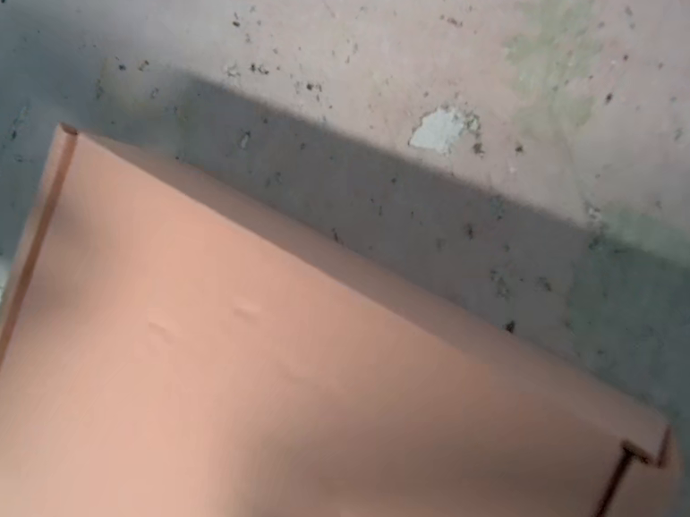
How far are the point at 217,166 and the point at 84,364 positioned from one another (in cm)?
7.0

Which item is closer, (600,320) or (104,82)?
(600,320)

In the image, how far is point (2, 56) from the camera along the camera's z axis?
0.252m

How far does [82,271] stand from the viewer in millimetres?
142

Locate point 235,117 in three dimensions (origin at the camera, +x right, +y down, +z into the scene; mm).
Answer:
(-32, -39, 183)

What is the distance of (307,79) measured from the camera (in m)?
0.171

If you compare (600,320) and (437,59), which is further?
(437,59)

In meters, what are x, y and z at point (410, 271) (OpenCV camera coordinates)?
(0.017, 0.003, 0.150)

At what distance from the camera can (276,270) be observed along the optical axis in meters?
0.115

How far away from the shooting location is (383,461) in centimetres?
10.0

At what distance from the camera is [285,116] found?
0.571 ft

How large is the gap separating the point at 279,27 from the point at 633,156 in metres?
0.104

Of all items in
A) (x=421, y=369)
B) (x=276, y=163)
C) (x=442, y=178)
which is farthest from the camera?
(x=276, y=163)

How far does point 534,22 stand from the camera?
0.459ft

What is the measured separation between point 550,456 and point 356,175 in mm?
91

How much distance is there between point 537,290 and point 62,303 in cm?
11.0

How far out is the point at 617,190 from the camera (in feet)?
0.418

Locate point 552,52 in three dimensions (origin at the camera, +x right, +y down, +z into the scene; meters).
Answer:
(0.047, -0.044, 0.137)

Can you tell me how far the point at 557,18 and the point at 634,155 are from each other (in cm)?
3.5

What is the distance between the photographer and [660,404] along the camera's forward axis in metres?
0.119

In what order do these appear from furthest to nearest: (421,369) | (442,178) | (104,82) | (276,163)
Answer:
(104,82), (276,163), (442,178), (421,369)

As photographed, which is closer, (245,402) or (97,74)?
(245,402)
